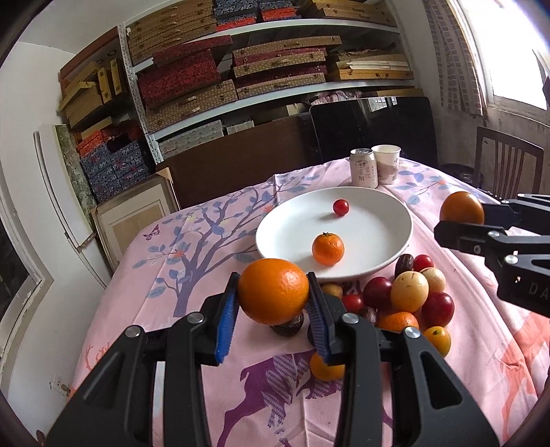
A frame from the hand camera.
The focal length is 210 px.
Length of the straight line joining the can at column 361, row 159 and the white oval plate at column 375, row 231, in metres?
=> 0.185 metres
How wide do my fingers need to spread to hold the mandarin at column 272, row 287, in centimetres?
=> 3.5 centimetres
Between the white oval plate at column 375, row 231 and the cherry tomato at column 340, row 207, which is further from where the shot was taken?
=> the cherry tomato
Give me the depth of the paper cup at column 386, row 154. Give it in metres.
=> 0.402 metres
